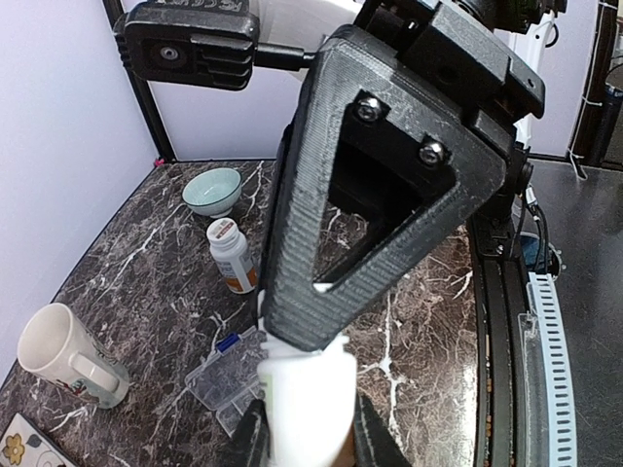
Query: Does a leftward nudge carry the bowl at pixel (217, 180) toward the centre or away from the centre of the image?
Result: away from the centre
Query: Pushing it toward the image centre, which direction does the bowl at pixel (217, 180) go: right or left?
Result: right
